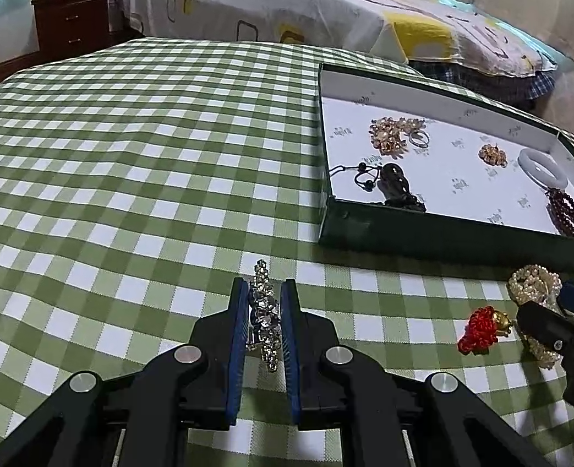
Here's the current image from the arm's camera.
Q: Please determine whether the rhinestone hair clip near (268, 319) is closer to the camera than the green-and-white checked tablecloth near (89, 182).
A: Yes.
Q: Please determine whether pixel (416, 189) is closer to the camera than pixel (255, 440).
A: No.
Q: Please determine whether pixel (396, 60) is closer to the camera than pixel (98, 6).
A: Yes.
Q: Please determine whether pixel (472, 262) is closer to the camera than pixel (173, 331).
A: No.
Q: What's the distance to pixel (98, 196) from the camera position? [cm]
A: Depth: 19.0 centimetres.
